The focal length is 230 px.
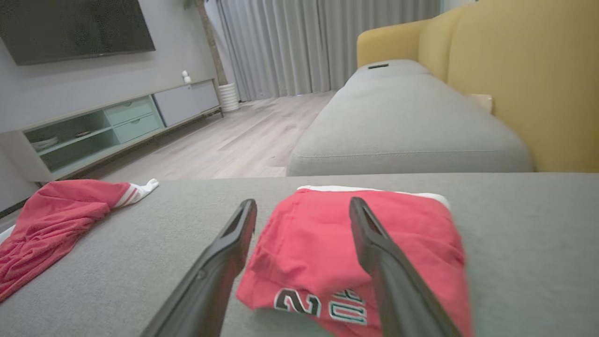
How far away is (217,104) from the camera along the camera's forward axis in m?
3.00

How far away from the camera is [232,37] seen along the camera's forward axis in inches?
142.27

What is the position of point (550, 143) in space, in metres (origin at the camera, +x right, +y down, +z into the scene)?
(0.509, -0.090, 0.444)

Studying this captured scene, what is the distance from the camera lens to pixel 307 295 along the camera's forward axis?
0.522ft

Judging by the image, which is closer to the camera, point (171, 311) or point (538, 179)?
point (171, 311)

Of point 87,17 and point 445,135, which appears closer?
point 445,135

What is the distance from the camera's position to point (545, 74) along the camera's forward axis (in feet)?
1.51

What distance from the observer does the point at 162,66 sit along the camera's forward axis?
2.62 m

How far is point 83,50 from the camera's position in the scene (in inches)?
70.83

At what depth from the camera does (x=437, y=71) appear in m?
1.40

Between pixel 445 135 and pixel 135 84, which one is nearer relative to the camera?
pixel 445 135

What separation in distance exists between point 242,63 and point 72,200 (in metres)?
4.02

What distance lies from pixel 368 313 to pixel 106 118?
2348 millimetres

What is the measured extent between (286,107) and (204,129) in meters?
1.05

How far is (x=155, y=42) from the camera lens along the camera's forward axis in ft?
8.24

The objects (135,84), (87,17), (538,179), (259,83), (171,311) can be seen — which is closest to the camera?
(171,311)

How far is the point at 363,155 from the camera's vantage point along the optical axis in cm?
54.8

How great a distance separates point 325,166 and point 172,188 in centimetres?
34.3

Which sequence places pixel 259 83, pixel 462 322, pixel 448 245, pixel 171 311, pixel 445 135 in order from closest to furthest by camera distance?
pixel 171 311
pixel 462 322
pixel 448 245
pixel 445 135
pixel 259 83

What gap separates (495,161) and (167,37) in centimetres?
340.4

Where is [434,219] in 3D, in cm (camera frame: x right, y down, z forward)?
(11.0, 2.6, 18.7)

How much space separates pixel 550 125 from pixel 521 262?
45.6cm

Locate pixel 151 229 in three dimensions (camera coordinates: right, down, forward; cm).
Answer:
(-21.2, 6.0, 32.8)
